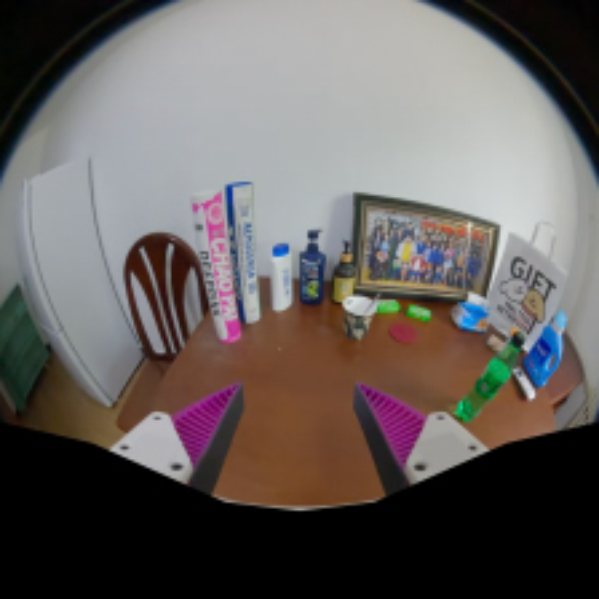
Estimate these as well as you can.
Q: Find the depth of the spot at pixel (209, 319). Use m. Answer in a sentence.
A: It's about 0.700 meters away.
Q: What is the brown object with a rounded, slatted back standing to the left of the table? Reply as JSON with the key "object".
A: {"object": "wooden chair"}
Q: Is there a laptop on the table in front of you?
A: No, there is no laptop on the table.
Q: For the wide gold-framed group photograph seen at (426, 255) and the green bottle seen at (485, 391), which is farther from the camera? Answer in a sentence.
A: It's the wide gold-framed group photograph.
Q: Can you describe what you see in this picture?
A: A brown wooden table against a white wall holds several bottles, two tall boxes, a patterned cup, a framed group photo and a gift bag, with a chair and a white cabinet or fridge to the left.
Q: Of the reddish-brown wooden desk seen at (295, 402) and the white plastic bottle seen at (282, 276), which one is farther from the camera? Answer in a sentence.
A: The white plastic bottle is more distant.
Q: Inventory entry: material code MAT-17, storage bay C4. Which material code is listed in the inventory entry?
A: The material code listed is MAT-17.
